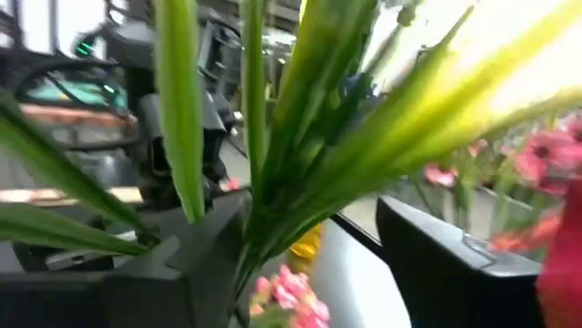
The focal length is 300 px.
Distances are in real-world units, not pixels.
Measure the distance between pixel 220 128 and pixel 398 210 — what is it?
0.137 meters

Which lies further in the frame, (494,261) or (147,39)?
(147,39)

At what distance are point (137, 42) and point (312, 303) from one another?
1.248 ft

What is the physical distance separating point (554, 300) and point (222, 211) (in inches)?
2.97

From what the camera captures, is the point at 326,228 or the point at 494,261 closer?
the point at 494,261

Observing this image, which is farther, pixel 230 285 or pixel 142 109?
pixel 142 109

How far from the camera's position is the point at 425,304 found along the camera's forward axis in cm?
7.6

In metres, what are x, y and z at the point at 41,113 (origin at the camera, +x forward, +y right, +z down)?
(1.376, -1.169, -0.232)

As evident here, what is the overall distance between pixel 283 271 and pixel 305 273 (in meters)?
0.083

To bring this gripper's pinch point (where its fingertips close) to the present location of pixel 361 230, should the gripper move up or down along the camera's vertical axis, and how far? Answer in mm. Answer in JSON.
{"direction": "down", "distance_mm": 148}

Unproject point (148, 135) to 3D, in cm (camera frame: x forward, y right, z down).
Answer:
(19.7, -9.4, -1.8)

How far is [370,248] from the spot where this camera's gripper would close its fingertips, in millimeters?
628

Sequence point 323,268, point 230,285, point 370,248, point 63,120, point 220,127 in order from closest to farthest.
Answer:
point 230,285, point 220,127, point 323,268, point 370,248, point 63,120

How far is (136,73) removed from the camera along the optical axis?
218 millimetres

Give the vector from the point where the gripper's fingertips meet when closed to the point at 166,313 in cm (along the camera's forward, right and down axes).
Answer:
(-5.8, -3.2, 0.8)

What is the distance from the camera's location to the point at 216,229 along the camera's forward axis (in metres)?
0.078

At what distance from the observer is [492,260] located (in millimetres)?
62

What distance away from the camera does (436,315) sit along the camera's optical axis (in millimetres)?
71

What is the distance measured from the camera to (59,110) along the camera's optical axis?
1.419 metres

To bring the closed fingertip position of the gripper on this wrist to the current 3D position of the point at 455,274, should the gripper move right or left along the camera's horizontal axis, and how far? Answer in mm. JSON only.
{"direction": "right", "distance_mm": 25}

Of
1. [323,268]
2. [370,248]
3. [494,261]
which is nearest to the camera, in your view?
[494,261]

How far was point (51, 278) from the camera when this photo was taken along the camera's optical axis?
3.6cm

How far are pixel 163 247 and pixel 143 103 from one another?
17.9cm

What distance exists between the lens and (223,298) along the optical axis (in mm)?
81

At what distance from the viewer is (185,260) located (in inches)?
2.45

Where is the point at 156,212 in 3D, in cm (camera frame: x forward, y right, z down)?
(19.4, -8.8, 3.3)

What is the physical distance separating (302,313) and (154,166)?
305 millimetres
